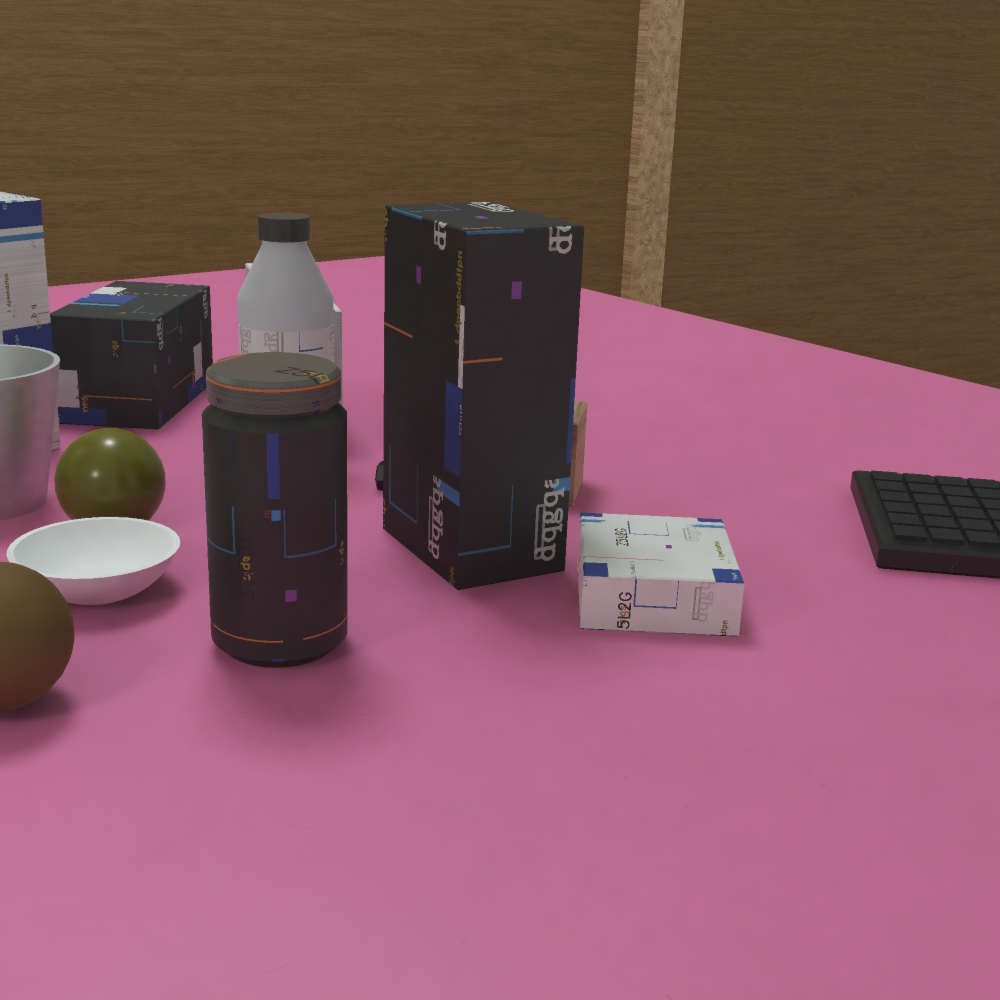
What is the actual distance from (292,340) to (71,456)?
0.150 metres

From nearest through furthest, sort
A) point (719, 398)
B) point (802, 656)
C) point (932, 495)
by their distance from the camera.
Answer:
point (802, 656) → point (932, 495) → point (719, 398)

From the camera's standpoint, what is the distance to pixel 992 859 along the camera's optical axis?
449 mm

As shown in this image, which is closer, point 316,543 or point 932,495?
point 316,543

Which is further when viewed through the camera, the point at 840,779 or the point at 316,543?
the point at 316,543

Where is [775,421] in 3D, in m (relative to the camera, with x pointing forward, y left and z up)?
(0.957, -0.201, 0.057)

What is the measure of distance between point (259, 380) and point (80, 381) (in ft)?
1.315

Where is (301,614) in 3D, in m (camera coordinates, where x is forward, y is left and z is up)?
(0.552, 0.083, -0.048)

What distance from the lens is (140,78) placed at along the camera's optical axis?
9.286ft

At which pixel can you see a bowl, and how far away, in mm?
(97, 556), 655 mm

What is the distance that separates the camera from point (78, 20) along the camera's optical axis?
2.740 metres

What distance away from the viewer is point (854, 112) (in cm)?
370.0

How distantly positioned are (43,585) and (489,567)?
8.77 inches

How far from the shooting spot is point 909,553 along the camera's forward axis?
2.258 feet

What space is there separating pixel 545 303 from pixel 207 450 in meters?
0.178

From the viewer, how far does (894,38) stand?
368.0cm

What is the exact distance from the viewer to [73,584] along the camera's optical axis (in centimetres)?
59.1

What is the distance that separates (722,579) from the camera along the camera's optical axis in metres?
0.601

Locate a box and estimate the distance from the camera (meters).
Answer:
(132, 353), 0.866 meters
